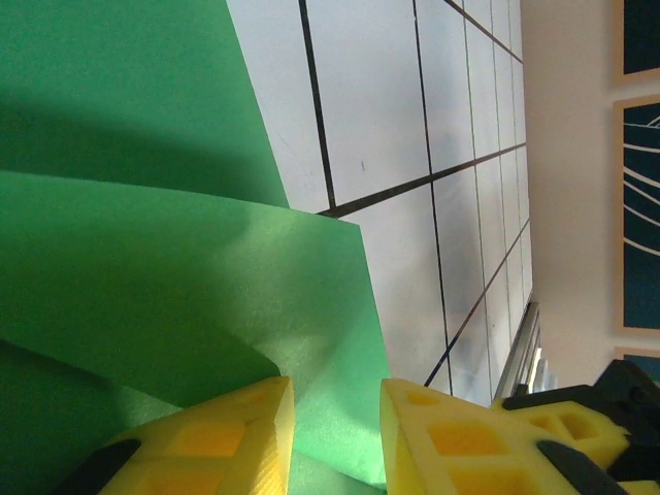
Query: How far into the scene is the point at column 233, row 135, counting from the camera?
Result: 92 mm
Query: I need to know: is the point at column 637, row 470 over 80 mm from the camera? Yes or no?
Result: yes
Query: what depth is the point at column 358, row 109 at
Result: 149 mm
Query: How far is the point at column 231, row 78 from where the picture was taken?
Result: 91 mm
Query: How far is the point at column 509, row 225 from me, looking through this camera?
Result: 422 mm
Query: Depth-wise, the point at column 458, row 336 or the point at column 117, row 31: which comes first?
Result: the point at column 117, row 31
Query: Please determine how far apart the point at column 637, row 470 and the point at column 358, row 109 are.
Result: 160 mm
